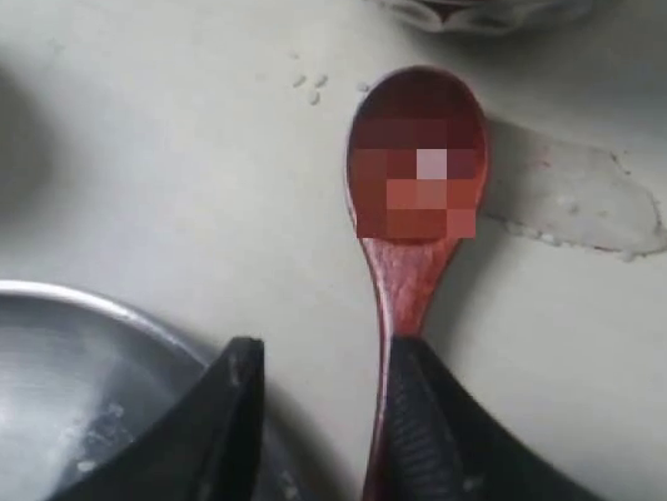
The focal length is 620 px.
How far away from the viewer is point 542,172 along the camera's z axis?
0.568ft

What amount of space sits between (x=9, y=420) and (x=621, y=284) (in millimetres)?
167

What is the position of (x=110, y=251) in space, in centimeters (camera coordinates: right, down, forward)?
(-6.6, 0.0, 18.4)

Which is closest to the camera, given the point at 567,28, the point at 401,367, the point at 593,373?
the point at 401,367

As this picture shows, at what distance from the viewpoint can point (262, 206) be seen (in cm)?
18.1

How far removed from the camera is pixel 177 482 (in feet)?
0.232

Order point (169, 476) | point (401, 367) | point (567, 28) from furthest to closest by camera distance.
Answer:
point (567, 28), point (401, 367), point (169, 476)

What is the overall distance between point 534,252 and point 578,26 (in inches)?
2.81

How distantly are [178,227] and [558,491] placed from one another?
5.38 inches

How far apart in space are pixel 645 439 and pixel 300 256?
9.8cm

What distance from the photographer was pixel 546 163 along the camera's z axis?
173 mm

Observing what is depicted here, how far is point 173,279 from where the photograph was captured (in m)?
0.179

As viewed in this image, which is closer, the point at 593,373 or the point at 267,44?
the point at 593,373

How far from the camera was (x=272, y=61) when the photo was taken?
193mm

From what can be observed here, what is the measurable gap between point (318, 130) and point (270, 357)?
6.8cm

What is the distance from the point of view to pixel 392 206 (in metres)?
0.164

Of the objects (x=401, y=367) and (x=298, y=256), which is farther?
(x=298, y=256)

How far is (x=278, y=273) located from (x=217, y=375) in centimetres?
7.7

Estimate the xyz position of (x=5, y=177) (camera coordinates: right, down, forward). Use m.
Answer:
(-0.103, -0.023, 0.195)

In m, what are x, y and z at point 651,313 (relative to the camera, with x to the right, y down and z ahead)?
(0.081, 0.016, 0.160)

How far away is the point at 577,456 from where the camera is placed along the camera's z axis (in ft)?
0.506

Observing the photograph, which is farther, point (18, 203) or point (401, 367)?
point (18, 203)

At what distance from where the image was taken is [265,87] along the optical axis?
0.191m
